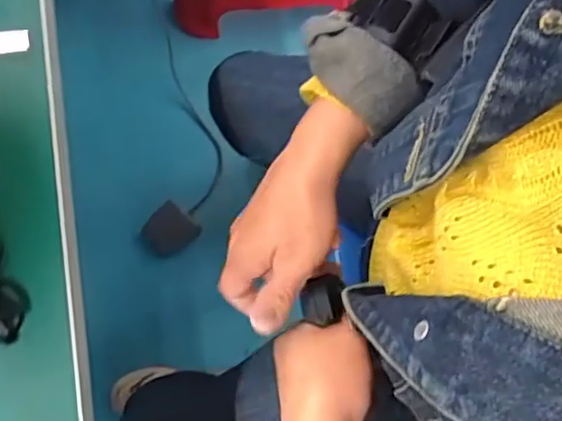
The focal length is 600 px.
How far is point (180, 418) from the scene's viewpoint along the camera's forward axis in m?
0.58

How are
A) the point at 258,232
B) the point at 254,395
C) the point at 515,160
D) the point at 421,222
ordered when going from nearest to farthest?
1. the point at 515,160
2. the point at 421,222
3. the point at 258,232
4. the point at 254,395

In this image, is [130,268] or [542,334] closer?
[542,334]

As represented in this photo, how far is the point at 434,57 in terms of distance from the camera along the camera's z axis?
13.44 inches

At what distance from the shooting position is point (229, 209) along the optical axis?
1125mm

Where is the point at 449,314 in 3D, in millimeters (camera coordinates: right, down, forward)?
(61, 38, 218)

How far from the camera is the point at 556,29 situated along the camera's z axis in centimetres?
19.7

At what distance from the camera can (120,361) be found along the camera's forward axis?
103.5 centimetres

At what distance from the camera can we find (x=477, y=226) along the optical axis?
0.794ft

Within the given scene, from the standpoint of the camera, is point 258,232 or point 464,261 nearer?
point 464,261

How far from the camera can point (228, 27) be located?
1204mm

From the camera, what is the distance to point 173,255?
1097 mm

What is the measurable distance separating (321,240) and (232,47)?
97.5 cm

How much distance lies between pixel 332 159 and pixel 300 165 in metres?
0.02

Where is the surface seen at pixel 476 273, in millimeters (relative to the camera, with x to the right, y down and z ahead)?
(77, 25, 235)

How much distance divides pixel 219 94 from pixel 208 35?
20.76 inches

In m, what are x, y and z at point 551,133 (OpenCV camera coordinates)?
(0.097, -0.028, 0.215)

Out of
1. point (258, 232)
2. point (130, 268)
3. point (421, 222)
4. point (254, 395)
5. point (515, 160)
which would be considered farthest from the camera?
point (130, 268)

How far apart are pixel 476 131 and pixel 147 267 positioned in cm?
93.2

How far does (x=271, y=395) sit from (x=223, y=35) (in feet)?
2.89

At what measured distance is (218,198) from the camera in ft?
3.69

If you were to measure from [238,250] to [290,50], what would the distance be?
100.0 centimetres
